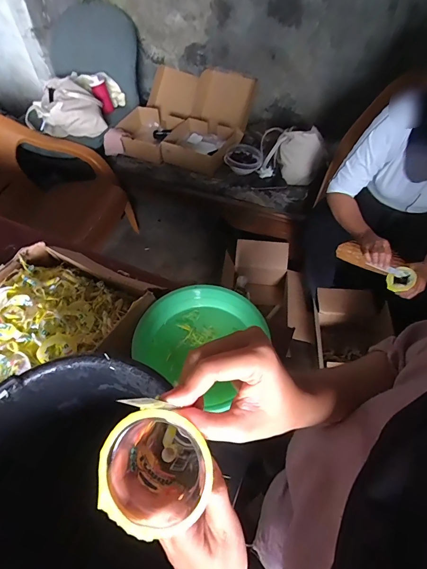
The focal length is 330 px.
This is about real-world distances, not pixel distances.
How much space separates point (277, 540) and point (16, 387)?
0.336 meters

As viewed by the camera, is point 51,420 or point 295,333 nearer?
point 51,420

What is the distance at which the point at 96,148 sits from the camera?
1482 mm

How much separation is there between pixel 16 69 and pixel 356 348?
2.378 metres

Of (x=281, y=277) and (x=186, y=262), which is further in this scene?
(x=186, y=262)

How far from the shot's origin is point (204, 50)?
1.523 meters

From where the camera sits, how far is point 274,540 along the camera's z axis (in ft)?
1.188

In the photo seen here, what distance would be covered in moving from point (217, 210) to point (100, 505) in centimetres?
136.2

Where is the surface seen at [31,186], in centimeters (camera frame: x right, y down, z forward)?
(-80.1, -43.2, 145.2)

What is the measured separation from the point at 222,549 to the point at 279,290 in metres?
1.372

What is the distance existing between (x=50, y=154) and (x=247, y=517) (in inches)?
60.42

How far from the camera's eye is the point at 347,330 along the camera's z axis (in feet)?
4.380

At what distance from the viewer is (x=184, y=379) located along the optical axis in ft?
0.693

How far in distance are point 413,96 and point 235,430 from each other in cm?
111.6

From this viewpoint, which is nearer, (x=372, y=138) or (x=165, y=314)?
(x=165, y=314)

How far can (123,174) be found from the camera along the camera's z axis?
5.170 ft

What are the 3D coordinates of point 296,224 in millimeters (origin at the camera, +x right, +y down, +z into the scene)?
(347, -252, 1378)

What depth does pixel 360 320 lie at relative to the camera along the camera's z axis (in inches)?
51.88

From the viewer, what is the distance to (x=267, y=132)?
155.2cm

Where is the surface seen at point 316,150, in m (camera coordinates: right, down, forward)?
(0.421, -0.545, 1.344)

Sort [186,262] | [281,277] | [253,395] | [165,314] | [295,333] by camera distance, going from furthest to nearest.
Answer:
1. [186,262]
2. [281,277]
3. [295,333]
4. [165,314]
5. [253,395]

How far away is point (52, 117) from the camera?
4.409 ft

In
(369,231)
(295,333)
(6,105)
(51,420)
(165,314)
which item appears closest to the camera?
(51,420)
